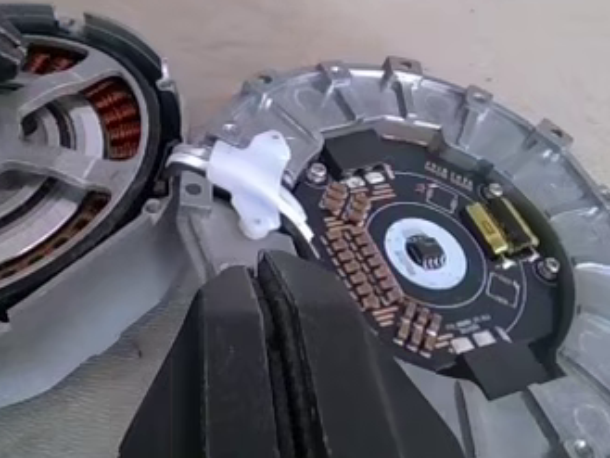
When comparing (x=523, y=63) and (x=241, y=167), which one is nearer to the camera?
(x=241, y=167)

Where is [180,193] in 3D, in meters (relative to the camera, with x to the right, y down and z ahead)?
(-0.021, -0.006, 0.121)

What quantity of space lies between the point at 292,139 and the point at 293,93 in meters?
0.011

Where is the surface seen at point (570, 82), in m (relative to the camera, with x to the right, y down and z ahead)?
(0.065, -0.036, 0.193)

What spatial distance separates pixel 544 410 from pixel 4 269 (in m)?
0.088

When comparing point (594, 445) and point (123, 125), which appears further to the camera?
point (123, 125)

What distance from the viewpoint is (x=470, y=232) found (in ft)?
0.451

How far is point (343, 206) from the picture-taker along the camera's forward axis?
0.136 metres

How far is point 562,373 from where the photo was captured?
0.120m

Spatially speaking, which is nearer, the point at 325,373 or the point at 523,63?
the point at 325,373

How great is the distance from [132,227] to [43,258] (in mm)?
16

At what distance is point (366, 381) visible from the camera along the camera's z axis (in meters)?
0.069

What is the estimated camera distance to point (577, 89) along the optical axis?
7.50 inches

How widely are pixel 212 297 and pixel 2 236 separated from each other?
0.199 ft

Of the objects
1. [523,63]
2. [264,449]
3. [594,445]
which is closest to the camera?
[264,449]

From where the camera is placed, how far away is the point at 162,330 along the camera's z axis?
5.59 inches

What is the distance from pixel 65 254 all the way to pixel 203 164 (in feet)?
0.092

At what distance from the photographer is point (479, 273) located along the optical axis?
0.434 ft

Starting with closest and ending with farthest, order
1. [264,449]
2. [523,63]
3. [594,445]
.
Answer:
[264,449]
[594,445]
[523,63]

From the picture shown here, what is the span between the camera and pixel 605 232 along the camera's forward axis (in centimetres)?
13.8

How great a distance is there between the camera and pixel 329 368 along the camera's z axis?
6.9 centimetres

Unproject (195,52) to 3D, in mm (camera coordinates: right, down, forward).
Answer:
(-30, -49, 199)

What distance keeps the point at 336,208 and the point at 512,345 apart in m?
0.037
